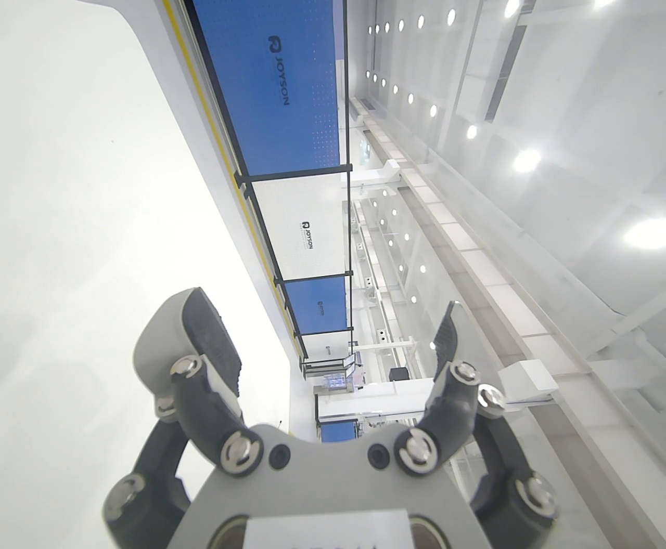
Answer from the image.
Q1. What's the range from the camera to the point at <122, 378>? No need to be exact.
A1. About 0.2 metres from the camera.

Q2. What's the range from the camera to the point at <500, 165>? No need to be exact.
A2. About 2.9 metres from the camera.

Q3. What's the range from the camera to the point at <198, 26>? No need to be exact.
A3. About 1.3 metres from the camera.

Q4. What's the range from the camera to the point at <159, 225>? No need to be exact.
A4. About 0.3 metres from the camera.

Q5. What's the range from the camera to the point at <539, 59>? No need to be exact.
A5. About 2.2 metres from the camera.

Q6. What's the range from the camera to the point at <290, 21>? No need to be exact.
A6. About 1.2 metres from the camera.

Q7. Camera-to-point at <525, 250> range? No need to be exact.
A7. I'd say 2.7 metres.

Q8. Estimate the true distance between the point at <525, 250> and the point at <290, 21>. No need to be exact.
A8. Around 3.1 metres.

